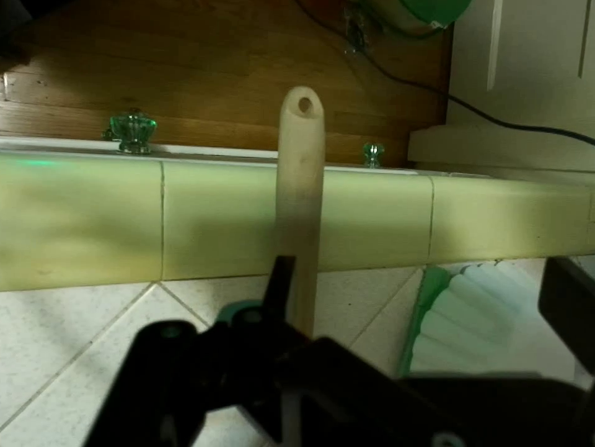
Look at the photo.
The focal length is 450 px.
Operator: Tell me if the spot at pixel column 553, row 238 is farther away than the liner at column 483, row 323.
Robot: Yes.
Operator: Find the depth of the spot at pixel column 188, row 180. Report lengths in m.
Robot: 0.204
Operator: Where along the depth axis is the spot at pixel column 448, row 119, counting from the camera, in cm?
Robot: 129.6
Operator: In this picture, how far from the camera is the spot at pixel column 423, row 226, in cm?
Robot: 26.1
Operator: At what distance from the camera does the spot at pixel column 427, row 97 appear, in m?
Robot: 1.286
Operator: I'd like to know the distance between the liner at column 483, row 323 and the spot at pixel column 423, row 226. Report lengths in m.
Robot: 0.066
